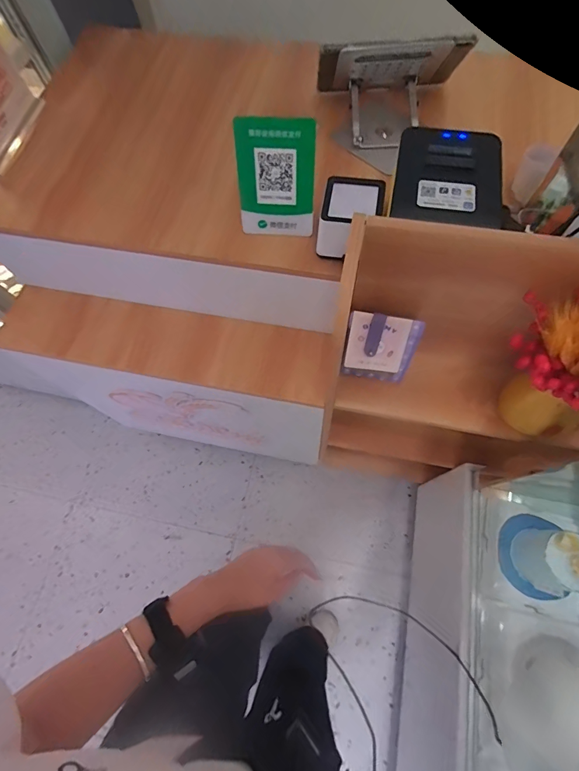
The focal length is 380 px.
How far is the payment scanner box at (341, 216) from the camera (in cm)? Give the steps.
Opposite edges: (340, 177), (340, 260)
Actual span ~ 12.6 cm
Apparent span = 260 - 177 = 83 px
Depth = focal length * actual span / apparent span = 380 * 12.6 / 83 = 57.7 cm
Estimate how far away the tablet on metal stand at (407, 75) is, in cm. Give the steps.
Opposite edges: (320, 48), (473, 48)
Actual span ~ 27.4 cm
Apparent span = 473 - 320 = 153 px
Depth = focal length * actual span / apparent span = 380 * 27.4 / 153 = 68.1 cm
